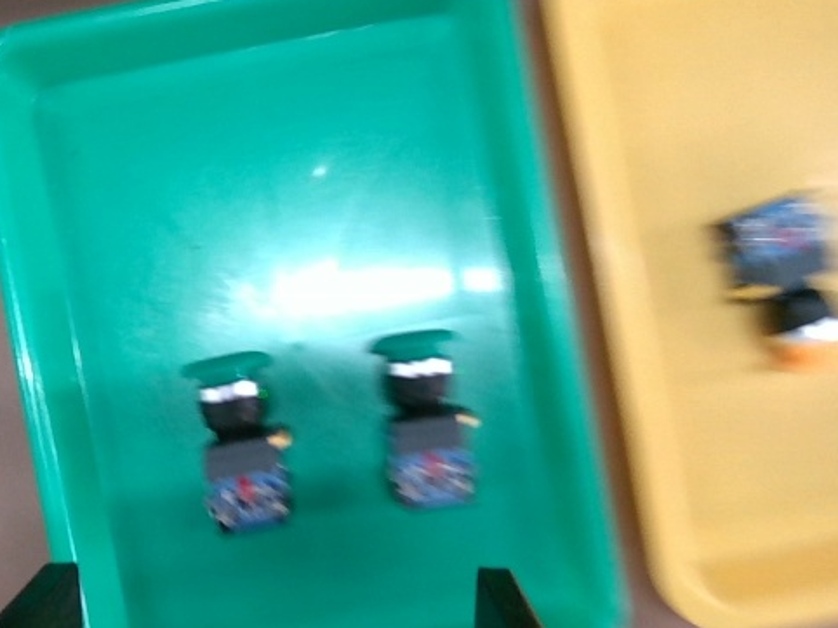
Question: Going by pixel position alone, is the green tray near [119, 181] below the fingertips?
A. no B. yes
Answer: A

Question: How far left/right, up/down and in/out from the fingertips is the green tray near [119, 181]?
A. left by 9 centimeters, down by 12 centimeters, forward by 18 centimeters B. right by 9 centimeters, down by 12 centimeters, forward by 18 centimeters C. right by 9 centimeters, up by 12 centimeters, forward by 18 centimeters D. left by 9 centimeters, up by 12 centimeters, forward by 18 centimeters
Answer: D

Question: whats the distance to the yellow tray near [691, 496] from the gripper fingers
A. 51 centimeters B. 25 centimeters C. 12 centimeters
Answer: B

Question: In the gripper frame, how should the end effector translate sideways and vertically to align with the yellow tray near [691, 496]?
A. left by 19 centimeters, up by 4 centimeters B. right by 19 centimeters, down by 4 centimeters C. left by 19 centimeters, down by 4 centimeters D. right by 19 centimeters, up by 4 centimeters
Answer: B

